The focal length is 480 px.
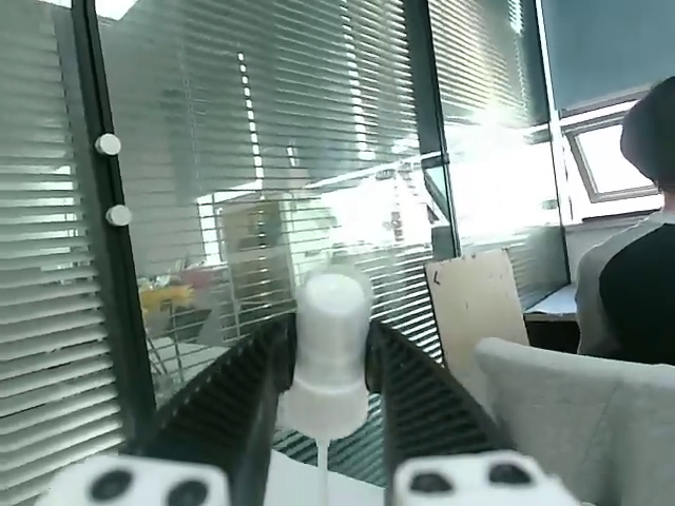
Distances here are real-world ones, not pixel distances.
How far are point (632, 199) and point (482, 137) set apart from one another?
0.844 meters

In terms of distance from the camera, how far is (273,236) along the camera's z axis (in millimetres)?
950

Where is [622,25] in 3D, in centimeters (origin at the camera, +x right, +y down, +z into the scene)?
(120.5, -91.2, 197.8)

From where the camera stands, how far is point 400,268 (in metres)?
1.260

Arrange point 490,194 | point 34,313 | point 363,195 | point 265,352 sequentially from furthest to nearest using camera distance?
point 490,194
point 363,195
point 34,313
point 265,352

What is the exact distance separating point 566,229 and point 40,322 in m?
2.143

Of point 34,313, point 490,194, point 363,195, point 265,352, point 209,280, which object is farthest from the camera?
point 490,194

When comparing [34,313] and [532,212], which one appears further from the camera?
[532,212]

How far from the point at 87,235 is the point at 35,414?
242 millimetres

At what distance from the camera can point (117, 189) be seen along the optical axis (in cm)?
70.7

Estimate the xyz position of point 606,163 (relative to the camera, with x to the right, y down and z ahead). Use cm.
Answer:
(120.1, -35.9, 209.8)

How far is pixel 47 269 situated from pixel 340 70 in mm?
797

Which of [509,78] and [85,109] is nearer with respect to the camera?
[85,109]

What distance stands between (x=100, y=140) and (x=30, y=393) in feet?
1.147

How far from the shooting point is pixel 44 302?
63.5 centimetres

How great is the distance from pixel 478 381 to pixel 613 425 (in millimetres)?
149

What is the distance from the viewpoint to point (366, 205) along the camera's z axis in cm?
118.0

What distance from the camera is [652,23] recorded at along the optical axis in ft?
6.232

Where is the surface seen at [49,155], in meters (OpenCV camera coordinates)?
(-0.384, -0.123, 0.654)

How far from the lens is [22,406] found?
0.604 meters

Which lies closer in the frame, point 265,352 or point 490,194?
point 265,352

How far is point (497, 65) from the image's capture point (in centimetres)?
183.0

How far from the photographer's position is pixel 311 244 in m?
1.026
